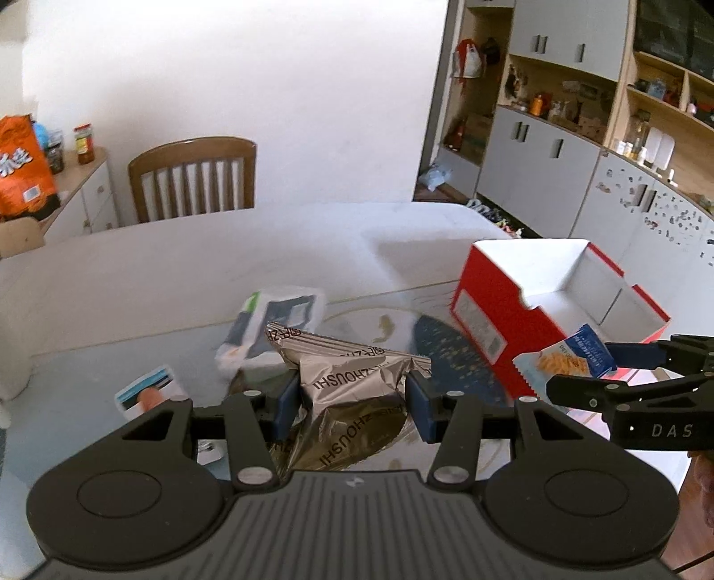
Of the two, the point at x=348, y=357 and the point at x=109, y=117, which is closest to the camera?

The point at x=348, y=357.

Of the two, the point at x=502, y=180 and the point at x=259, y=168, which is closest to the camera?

The point at x=259, y=168.

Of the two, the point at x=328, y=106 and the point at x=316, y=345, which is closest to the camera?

The point at x=316, y=345.

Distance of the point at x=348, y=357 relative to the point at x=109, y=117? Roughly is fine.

49 inches.

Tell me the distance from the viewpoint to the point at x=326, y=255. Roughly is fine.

20 inches.

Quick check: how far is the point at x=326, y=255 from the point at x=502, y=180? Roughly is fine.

93 inches.

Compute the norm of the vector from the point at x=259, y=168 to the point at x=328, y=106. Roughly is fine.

14 inches.

